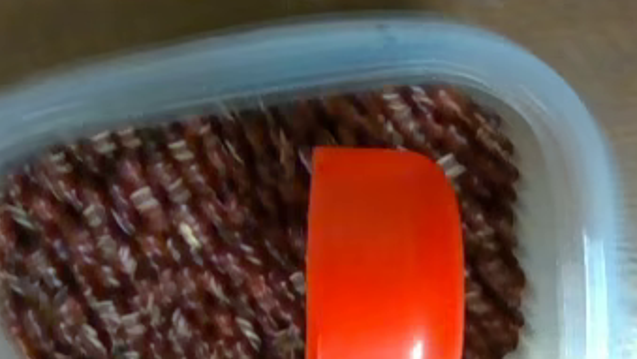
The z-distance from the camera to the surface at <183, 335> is 0.162 metres.
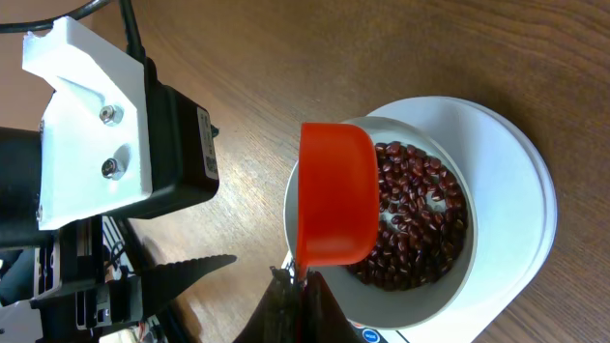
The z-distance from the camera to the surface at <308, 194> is 0.095 metres.
